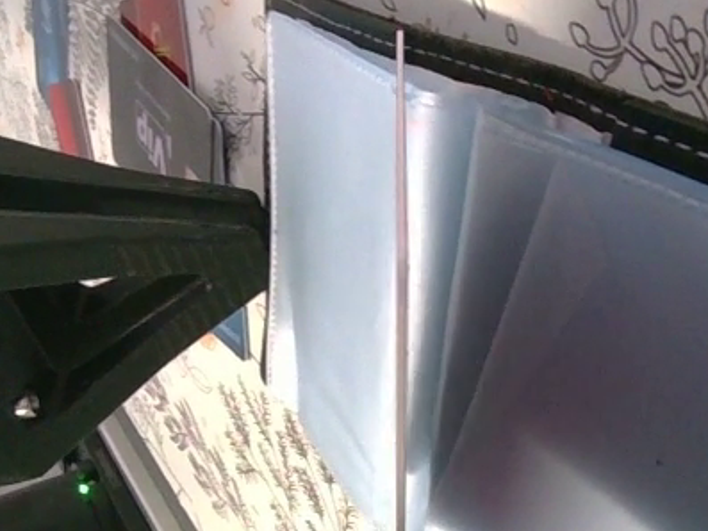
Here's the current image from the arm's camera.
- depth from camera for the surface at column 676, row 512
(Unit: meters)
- Approx. 0.087 meters
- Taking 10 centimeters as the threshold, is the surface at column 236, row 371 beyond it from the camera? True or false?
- True
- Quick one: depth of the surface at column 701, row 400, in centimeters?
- Approx. 8.3 centimeters
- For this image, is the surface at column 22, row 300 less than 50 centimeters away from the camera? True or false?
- True
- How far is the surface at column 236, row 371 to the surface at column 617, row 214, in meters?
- Approx. 0.173 meters
